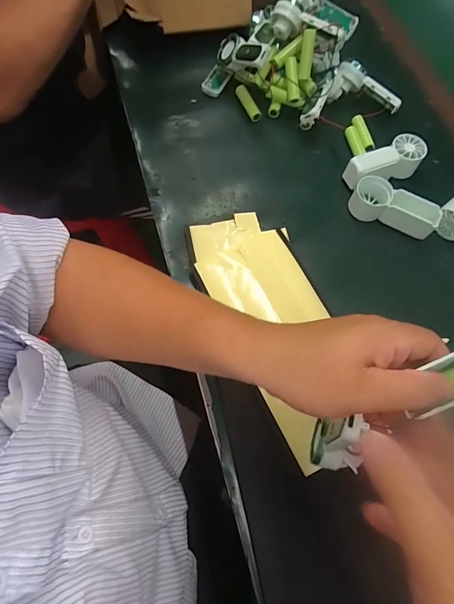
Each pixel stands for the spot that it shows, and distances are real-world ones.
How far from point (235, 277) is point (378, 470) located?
0.237m

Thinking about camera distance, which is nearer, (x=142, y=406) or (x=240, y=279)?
(x=240, y=279)

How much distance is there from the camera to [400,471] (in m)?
0.183

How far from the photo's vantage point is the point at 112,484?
30.0 cm

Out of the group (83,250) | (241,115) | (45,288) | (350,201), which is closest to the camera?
(45,288)

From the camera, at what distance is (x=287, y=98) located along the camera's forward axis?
467 mm

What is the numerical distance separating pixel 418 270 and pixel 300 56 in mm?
293

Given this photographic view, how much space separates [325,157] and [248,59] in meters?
0.146

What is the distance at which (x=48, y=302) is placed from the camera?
0.280m

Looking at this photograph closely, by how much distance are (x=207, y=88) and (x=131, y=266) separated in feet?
1.040

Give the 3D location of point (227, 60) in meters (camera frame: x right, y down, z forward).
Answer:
(0.001, -0.303, 0.469)

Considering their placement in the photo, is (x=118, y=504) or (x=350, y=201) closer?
(x=118, y=504)

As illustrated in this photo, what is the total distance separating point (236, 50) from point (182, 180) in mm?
178

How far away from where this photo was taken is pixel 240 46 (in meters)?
0.456

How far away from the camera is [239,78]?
48.9 cm

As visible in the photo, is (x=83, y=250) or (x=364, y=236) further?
(x=364, y=236)

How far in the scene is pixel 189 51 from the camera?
50.9cm

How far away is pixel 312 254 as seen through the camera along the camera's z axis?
17.18 inches

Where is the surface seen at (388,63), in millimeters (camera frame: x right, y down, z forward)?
(238, -353, 552)

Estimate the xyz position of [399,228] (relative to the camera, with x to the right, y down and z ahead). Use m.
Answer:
(0.193, -0.083, 0.421)

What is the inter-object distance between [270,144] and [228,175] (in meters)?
0.075

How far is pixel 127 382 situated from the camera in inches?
18.67

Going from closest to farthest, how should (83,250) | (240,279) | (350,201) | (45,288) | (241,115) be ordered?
(45,288) → (83,250) → (240,279) → (350,201) → (241,115)
